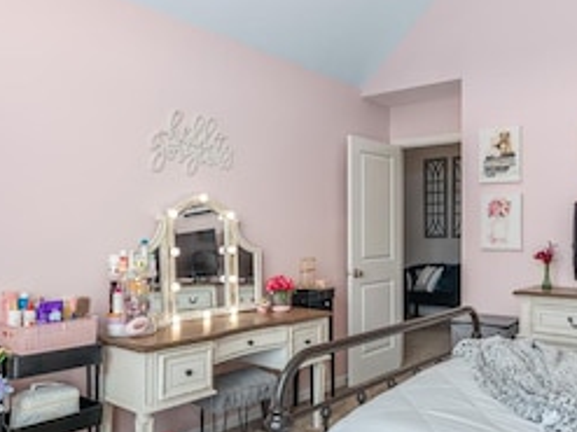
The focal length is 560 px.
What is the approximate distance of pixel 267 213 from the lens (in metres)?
3.79

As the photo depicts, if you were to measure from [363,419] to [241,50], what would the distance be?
107 inches

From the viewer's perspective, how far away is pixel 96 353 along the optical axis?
262 cm

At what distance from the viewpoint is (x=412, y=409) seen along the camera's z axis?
1542mm

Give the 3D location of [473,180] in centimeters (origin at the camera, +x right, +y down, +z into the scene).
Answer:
(137, -25, 397)

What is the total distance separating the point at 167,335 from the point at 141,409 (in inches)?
15.5

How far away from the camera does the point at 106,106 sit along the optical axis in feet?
9.75

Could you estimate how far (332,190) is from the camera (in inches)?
168

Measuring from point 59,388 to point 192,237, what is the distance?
1.09m

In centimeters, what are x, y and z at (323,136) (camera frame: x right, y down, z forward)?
(30, -59, 420)

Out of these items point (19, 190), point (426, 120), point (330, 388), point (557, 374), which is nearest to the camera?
point (557, 374)

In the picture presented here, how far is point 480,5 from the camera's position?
387cm

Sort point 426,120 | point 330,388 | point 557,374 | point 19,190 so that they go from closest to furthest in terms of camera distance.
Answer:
1. point 557,374
2. point 19,190
3. point 330,388
4. point 426,120

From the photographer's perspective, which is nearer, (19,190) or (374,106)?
(19,190)

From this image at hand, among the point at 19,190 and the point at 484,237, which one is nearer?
the point at 19,190

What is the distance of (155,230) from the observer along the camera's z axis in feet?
10.4

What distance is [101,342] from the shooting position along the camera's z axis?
275 centimetres

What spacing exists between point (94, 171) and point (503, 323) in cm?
260

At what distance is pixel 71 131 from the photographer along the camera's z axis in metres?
2.85

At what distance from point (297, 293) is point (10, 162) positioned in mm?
1811

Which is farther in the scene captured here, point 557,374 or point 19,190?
point 19,190

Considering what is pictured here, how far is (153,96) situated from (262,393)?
1.74 metres

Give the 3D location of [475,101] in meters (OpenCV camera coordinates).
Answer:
(1.37, -0.82, 3.92)
